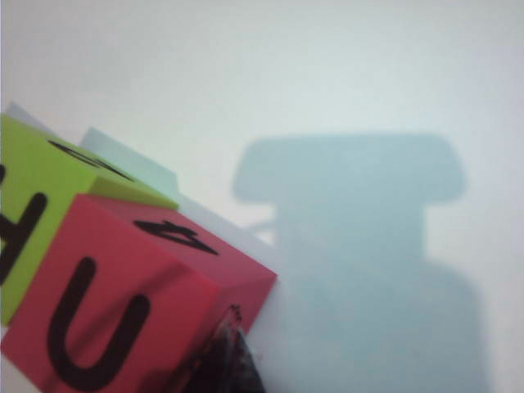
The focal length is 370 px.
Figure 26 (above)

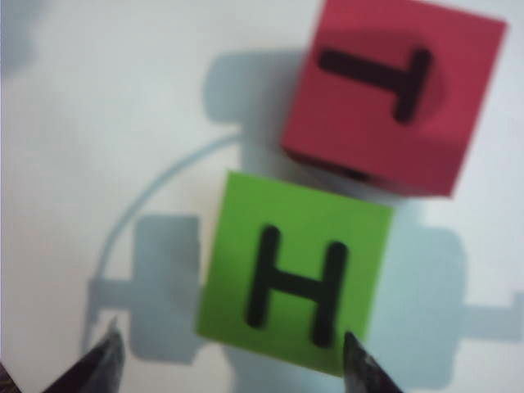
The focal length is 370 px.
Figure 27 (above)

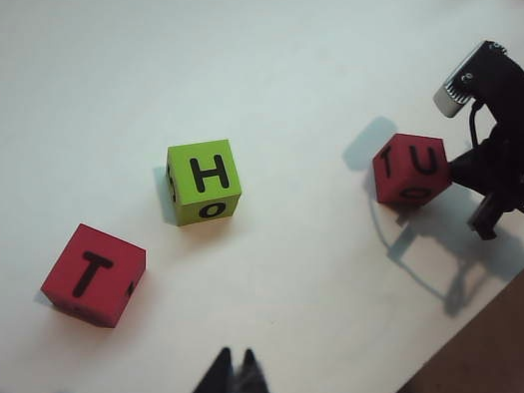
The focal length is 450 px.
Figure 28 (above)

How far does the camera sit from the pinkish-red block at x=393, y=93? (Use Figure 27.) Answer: Maybe 4.2 inches.
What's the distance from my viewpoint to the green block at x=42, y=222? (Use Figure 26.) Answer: Estimated at 4.2 inches.
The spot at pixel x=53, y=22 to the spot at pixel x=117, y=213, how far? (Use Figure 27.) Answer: Close to 3.8 inches.
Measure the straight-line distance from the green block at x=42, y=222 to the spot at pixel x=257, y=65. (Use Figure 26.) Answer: Just about 4.0 inches.
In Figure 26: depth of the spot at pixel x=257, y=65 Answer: About 6.2 inches.
